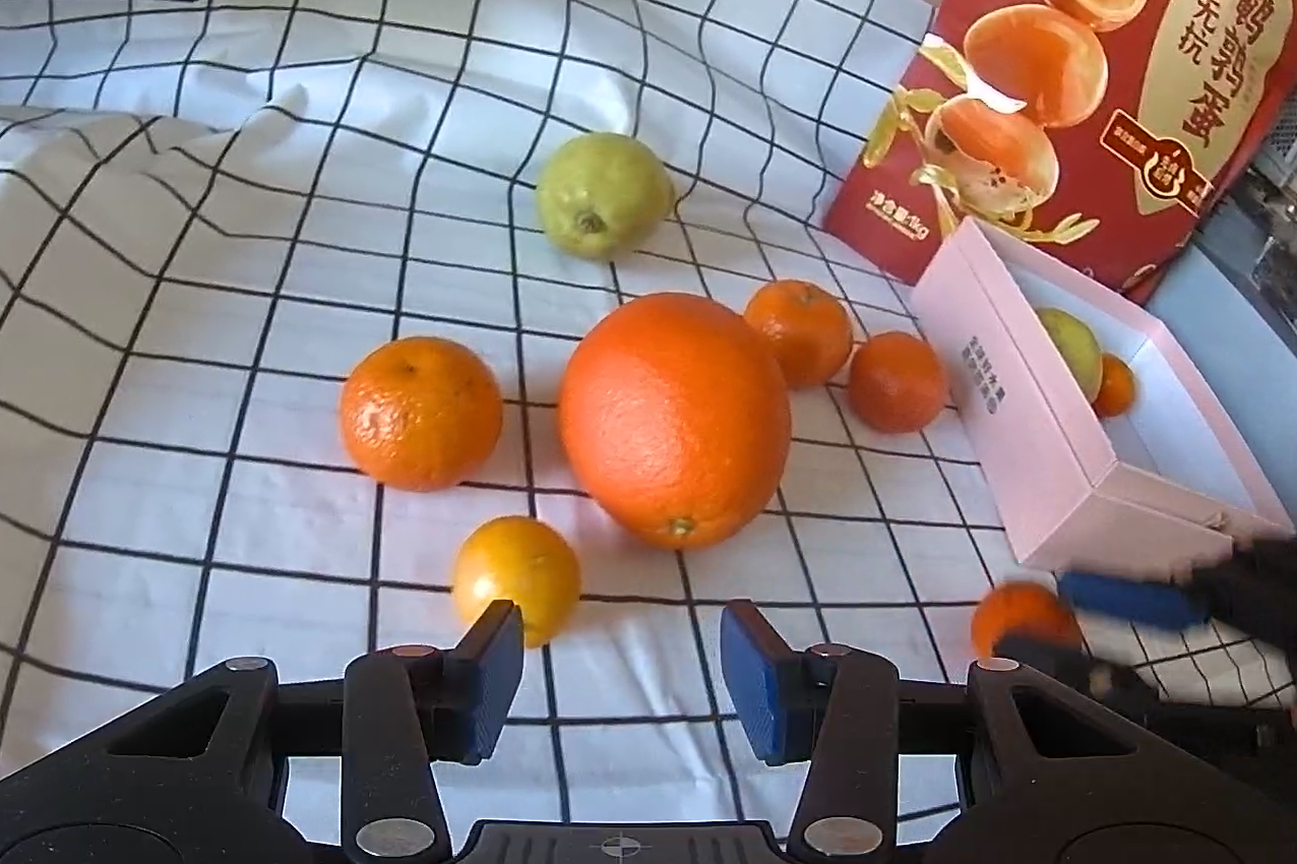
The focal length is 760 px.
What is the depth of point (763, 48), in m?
0.423
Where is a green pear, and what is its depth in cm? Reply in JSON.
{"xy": [604, 195], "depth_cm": 30.4}
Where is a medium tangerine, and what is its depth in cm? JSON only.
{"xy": [421, 414], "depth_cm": 20.3}
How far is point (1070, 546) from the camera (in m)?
0.289
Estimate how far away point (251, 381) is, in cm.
23.2
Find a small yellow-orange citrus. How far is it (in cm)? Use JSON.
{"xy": [517, 578], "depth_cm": 18.5}
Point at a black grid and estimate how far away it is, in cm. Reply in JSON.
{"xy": [109, 332], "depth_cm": 21.8}
